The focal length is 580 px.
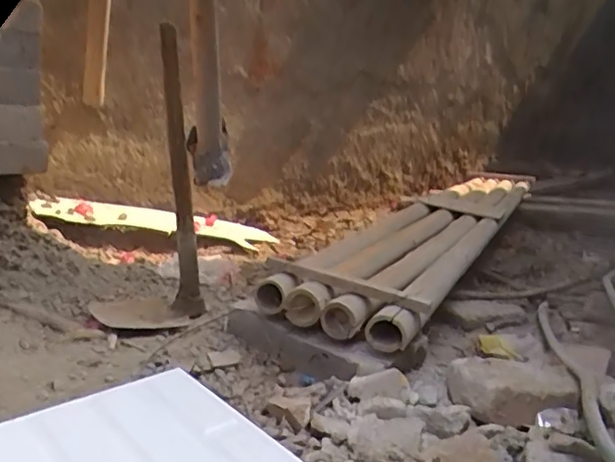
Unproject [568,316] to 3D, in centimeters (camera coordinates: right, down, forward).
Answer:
(65.8, 21.6, 146.0)

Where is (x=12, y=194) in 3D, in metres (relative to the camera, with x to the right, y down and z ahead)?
(-0.631, -0.078, 1.240)

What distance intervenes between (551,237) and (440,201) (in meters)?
0.554

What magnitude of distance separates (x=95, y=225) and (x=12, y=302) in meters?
0.545

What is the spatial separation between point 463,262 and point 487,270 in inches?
17.80

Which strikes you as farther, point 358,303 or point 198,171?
point 198,171

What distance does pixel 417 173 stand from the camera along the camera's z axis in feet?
8.344

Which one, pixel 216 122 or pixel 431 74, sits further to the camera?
pixel 431 74

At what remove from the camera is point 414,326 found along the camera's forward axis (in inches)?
42.36

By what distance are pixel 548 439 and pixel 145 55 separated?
1.501 m

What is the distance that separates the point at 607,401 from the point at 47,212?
1.417 m

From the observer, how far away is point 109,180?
1.866 metres

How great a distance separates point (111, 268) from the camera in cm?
144.7

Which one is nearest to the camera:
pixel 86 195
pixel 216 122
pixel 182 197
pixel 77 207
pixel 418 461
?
pixel 418 461

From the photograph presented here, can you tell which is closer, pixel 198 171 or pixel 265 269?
pixel 198 171

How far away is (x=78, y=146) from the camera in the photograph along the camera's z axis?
1771 mm

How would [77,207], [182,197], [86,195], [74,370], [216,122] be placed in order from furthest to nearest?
[86,195] → [77,207] → [216,122] → [182,197] → [74,370]

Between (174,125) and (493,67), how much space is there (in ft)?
5.192

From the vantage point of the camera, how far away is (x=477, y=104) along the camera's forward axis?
2.221 meters

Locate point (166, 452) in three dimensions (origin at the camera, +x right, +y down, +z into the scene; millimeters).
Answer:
(-165, 260, 681)

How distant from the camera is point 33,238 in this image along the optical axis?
1.277 metres

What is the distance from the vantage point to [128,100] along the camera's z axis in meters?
1.799

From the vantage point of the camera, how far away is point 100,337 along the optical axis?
1.098 metres
